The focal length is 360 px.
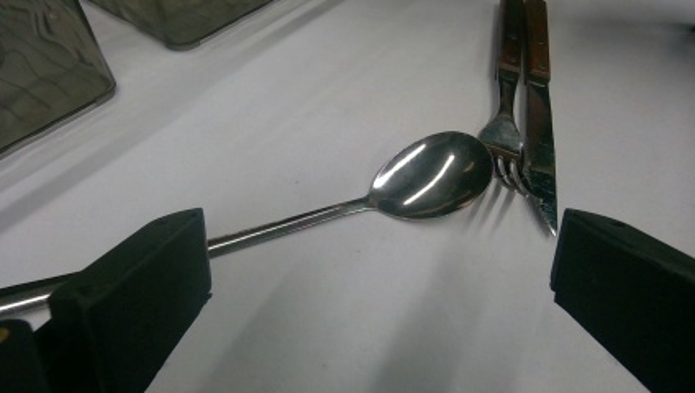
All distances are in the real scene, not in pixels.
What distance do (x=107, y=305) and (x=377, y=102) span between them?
0.159 m

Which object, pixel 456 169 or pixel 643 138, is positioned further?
pixel 643 138

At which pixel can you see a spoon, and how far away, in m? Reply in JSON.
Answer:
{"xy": [430, 174], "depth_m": 0.142}

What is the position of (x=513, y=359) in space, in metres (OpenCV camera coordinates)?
(0.057, 0.056, 0.121)

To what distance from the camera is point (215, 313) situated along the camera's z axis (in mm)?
116

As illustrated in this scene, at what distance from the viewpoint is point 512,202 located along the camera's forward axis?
161mm

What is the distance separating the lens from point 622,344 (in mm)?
64

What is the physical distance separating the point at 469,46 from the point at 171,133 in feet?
0.623

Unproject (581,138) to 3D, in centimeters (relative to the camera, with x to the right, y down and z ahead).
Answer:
(12.8, -3.2, 19.3)

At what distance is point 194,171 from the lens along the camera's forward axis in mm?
148

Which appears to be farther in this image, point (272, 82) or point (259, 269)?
point (272, 82)

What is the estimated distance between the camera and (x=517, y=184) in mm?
162

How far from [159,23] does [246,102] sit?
62 millimetres

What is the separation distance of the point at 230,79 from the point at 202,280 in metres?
0.132

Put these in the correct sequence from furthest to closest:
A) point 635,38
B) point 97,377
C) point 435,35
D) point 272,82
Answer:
1. point 635,38
2. point 435,35
3. point 272,82
4. point 97,377

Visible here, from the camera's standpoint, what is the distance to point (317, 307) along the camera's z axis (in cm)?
12.2

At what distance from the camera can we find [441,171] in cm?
14.1

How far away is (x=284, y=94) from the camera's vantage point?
0.183m
